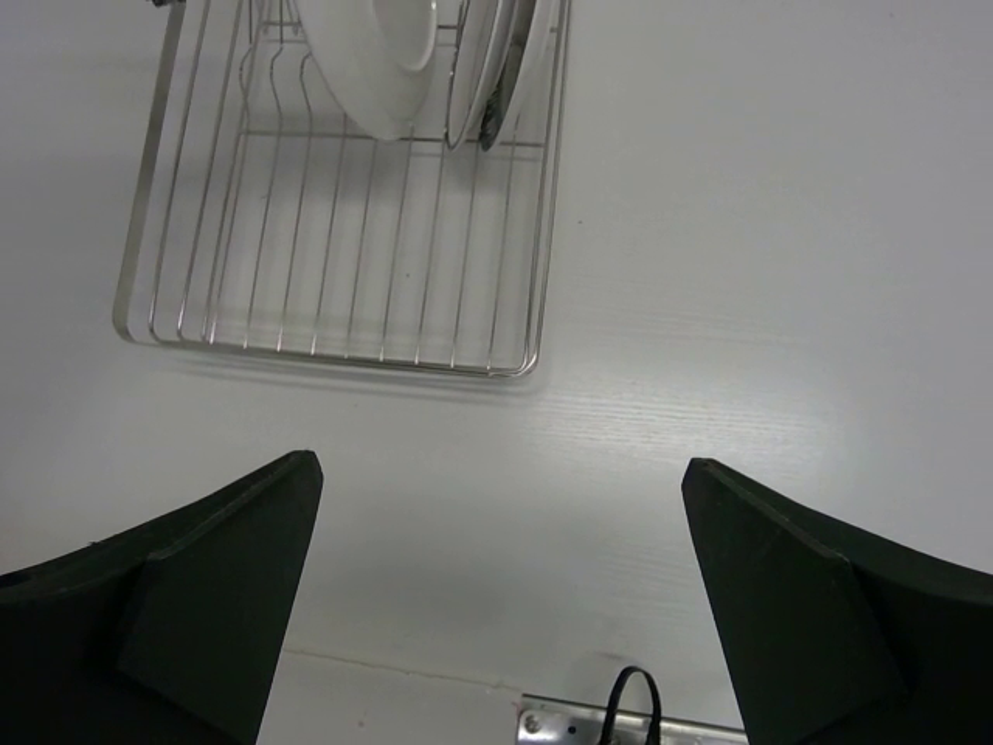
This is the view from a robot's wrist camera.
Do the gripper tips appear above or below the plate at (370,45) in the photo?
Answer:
In the photo, the gripper tips are below the plate at (370,45).
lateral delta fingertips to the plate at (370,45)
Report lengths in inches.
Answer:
Probably 3.0 inches to the left.
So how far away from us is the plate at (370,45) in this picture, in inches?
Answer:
Maybe 14.2 inches.
